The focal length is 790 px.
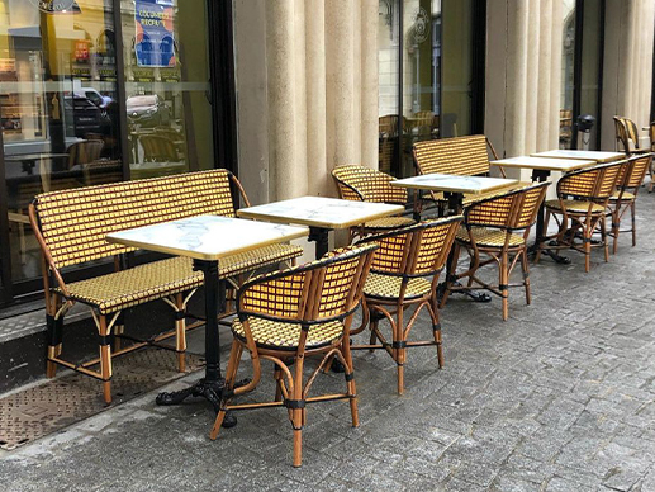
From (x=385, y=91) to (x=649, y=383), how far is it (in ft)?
16.7

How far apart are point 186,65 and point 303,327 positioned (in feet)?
11.5

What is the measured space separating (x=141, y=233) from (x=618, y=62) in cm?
1164

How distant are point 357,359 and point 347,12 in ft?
11.1

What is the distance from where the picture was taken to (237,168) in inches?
270

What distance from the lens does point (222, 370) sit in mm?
5033

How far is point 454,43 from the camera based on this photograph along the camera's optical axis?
10158mm

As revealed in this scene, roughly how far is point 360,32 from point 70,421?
4673 millimetres

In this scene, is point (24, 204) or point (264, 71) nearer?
point (24, 204)

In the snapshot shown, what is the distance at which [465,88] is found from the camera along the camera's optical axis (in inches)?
412

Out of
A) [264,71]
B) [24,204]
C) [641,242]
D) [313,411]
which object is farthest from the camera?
[641,242]

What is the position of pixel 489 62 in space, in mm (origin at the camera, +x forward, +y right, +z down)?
(10254, 2108, -2380)

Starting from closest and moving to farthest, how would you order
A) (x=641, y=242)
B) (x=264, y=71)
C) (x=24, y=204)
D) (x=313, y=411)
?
(x=313, y=411) < (x=24, y=204) < (x=264, y=71) < (x=641, y=242)

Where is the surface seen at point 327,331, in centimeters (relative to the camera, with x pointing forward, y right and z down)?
(402, 0, 44)

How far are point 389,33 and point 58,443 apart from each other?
637cm

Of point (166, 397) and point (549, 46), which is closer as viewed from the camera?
point (166, 397)

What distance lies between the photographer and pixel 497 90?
10214 millimetres

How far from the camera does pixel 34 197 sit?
5.02m

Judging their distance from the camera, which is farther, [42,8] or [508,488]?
[42,8]

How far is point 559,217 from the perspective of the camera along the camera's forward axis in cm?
1046

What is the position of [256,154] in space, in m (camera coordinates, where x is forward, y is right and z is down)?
(6.70, -0.60, -0.78)

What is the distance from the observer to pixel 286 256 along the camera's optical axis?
571cm

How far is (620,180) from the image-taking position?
27.9ft
